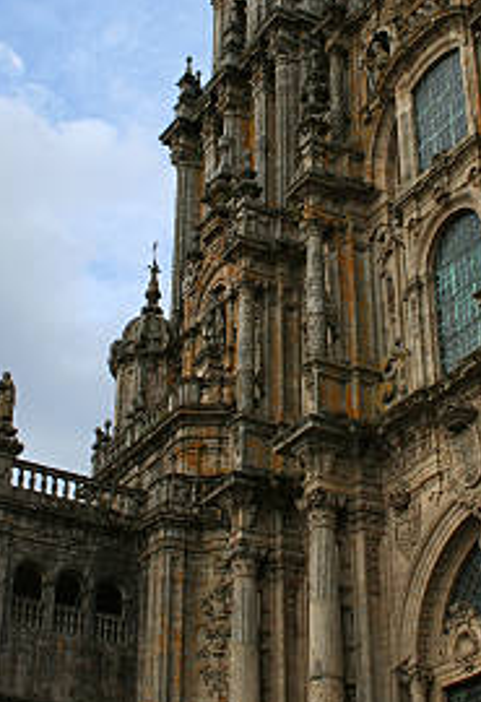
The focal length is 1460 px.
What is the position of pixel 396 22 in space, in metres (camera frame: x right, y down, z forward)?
(3.45, -7.27, 31.74)

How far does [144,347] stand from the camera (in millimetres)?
41521

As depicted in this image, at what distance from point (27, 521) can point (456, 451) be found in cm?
1008

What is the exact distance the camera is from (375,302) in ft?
101

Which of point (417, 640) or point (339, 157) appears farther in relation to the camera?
point (339, 157)

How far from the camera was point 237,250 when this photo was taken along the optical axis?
33445 mm

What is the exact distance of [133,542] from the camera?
3301cm

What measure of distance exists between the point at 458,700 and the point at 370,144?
12.5 meters

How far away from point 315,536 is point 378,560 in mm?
1301

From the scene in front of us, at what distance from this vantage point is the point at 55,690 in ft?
100

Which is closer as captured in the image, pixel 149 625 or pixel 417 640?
pixel 417 640

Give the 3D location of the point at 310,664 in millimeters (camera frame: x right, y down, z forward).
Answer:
(1293, 5659, 27244)

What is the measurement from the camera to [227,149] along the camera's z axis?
128 feet

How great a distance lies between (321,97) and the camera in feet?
110

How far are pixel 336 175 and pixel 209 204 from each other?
7.57m

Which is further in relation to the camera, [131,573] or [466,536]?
[131,573]

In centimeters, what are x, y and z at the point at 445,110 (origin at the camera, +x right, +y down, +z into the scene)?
(421, -492, 2952)

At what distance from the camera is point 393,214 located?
30.5 meters

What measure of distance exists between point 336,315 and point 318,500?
14.4ft

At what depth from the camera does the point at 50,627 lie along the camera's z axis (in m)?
31.2

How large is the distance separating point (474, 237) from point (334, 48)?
27.6 ft
